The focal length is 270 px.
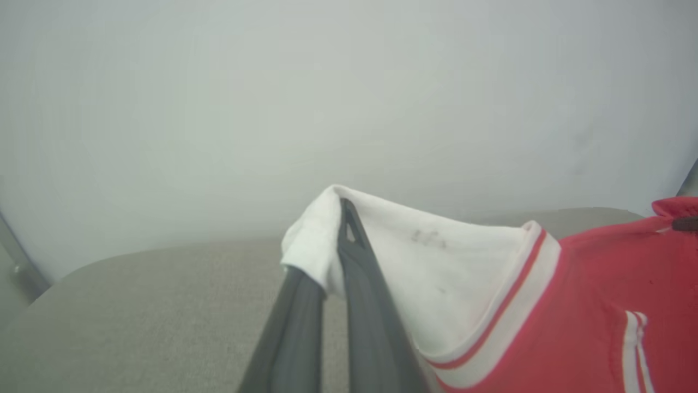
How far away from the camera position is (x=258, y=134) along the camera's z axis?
551mm

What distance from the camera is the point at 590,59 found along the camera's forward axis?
1.899 feet

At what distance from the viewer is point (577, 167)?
70.0 cm

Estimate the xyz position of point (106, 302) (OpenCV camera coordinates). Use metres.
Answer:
(-0.304, 0.145, 0.324)

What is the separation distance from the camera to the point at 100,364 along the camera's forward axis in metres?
0.249

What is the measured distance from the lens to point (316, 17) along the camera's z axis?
47.8 cm

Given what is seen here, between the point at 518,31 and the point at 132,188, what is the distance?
0.879 metres

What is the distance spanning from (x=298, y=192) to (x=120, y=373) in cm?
42.4

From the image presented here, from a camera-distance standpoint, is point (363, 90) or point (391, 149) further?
point (391, 149)

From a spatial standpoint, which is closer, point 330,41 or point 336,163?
point 330,41

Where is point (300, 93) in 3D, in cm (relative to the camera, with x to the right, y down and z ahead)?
(-9.2, -18.7, 52.8)

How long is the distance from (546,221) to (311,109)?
1.608ft

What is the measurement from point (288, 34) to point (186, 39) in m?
0.179

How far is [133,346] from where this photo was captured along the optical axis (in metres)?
0.267

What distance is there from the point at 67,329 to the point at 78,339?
2.9 centimetres

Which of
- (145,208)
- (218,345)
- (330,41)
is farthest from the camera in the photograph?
(145,208)

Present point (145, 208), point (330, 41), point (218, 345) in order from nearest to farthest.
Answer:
point (218, 345) → point (330, 41) → point (145, 208)

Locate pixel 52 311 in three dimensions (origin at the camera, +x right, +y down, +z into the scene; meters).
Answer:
(-0.369, 0.156, 0.311)

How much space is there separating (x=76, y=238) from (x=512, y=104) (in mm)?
1058

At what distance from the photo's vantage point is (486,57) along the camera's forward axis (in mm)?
549

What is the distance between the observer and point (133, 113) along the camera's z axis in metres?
0.503

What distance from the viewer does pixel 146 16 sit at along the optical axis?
44.1 cm

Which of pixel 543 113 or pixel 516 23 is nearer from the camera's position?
pixel 516 23
